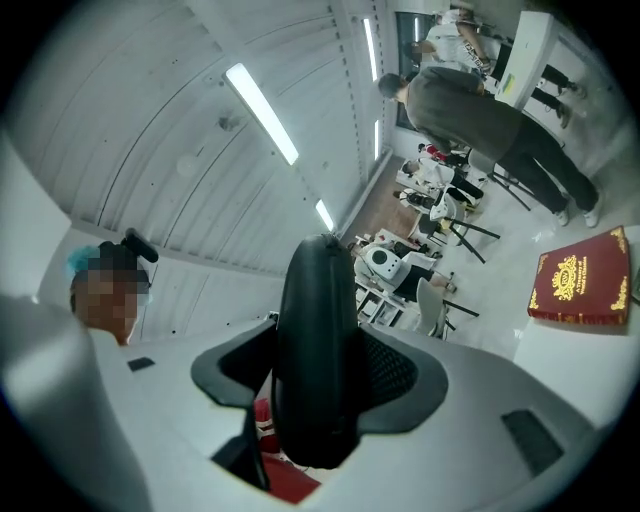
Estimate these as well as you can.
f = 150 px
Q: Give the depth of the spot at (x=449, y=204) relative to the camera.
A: About 1.47 m.
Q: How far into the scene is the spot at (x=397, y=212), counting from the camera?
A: About 4.36 m.
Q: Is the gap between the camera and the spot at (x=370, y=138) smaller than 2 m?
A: No.
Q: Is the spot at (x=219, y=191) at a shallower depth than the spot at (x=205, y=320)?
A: Yes.
